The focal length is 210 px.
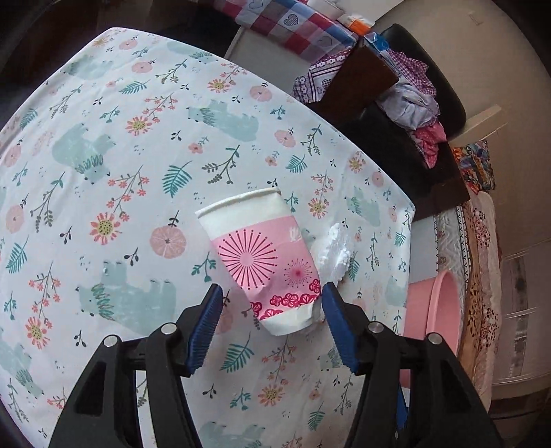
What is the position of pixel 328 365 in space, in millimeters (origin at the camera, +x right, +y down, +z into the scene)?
(48, 117, 159)

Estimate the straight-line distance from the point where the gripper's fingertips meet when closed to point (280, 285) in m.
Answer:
0.016

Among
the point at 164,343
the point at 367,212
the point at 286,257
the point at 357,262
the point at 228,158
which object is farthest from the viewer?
the point at 367,212

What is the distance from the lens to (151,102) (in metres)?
0.134

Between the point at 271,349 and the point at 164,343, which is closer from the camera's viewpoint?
the point at 164,343

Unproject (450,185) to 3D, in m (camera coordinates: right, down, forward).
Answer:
(0.874, -0.243, 0.759)

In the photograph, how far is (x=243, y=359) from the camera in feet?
0.418

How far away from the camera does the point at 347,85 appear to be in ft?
2.003

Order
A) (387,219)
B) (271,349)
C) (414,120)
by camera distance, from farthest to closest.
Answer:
1. (414,120)
2. (387,219)
3. (271,349)

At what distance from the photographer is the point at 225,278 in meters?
0.137

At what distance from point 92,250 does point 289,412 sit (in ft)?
0.617

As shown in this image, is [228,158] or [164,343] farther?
[228,158]

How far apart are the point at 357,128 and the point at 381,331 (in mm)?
861

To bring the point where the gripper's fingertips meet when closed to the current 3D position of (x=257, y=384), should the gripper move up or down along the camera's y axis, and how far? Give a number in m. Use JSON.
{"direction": "down", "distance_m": 0.074}

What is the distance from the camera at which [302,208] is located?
0.608 ft

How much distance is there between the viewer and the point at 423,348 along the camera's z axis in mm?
61

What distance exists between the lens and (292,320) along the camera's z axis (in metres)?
0.116

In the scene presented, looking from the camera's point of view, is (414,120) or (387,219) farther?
(414,120)

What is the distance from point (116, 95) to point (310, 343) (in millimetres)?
274

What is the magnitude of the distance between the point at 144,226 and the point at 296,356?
0.145m

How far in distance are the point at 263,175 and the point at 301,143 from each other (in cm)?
6.7

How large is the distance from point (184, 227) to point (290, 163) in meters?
0.114

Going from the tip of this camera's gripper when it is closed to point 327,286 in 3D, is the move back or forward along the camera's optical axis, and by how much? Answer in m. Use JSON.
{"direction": "back", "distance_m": 0.019}

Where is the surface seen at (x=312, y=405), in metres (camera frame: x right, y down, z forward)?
(0.033, 0.150, 0.139)

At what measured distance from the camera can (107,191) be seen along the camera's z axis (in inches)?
4.22

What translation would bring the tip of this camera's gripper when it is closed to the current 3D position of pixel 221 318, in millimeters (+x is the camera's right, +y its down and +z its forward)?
(-34, 20, -2)

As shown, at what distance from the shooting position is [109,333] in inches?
3.47
